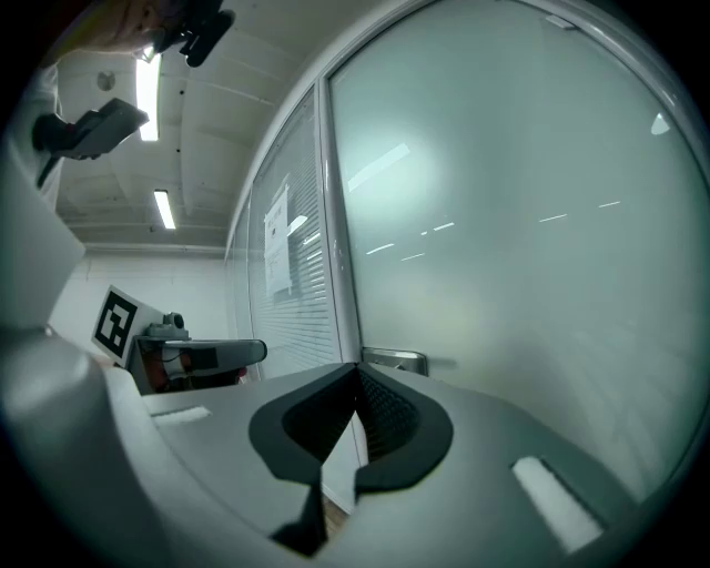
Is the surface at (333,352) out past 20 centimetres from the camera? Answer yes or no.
yes
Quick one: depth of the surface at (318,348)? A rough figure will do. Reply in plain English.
51 centimetres or so.
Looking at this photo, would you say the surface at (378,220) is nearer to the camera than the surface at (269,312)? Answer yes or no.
yes
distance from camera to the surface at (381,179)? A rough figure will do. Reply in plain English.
36 centimetres from the camera.
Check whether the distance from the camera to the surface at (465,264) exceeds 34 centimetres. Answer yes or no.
no
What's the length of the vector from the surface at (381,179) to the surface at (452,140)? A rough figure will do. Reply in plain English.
My estimate is 18 centimetres.
